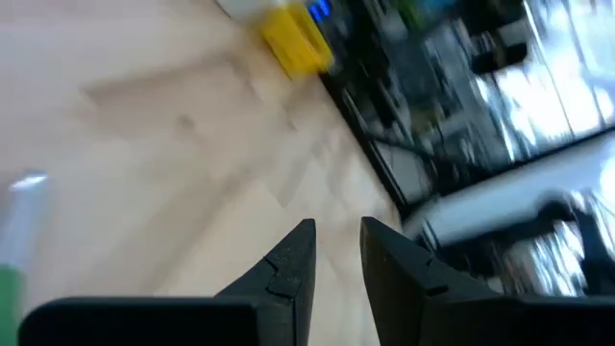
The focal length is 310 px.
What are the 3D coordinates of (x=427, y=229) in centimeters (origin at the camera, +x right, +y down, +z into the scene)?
(32.7, 14.8, 87.1)

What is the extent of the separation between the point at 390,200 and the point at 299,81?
1.254 ft

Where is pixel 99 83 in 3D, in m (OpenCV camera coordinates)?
(-0.148, -0.066, 0.217)

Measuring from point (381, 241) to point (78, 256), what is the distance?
16.3 cm

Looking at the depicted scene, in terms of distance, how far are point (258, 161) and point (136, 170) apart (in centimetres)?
14.6

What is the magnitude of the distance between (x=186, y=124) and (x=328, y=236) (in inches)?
8.92

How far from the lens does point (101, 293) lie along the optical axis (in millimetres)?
164

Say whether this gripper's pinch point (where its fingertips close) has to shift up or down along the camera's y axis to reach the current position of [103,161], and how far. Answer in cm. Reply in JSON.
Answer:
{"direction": "up", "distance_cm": 2.8}

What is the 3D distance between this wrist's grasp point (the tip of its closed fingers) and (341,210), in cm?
37.9

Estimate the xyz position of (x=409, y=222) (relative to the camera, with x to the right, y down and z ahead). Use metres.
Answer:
(0.244, 0.113, 0.763)

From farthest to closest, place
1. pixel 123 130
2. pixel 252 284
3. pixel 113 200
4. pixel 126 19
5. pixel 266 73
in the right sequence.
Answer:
pixel 266 73 > pixel 126 19 > pixel 123 130 > pixel 113 200 > pixel 252 284

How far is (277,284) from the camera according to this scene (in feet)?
0.204

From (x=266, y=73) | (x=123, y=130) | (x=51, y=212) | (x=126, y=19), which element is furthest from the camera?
(x=266, y=73)

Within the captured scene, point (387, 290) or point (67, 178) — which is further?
point (67, 178)

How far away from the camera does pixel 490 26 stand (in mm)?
368

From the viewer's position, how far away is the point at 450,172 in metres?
0.751

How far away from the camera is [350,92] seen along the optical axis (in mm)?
729

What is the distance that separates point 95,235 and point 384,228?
164 millimetres

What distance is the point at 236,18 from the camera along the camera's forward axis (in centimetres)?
44.5

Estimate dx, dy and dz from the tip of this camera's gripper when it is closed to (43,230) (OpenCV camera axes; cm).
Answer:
(-14.4, 0.8, 4.5)

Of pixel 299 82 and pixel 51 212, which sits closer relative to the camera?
pixel 51 212

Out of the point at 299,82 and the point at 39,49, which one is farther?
the point at 299,82

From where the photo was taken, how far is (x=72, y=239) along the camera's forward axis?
16.3 centimetres

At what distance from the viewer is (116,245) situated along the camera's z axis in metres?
0.181

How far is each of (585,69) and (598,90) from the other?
0.173 metres

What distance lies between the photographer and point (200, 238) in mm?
234

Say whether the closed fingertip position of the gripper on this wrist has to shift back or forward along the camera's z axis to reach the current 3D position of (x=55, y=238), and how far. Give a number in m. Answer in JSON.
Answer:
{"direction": "forward", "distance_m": 0.047}
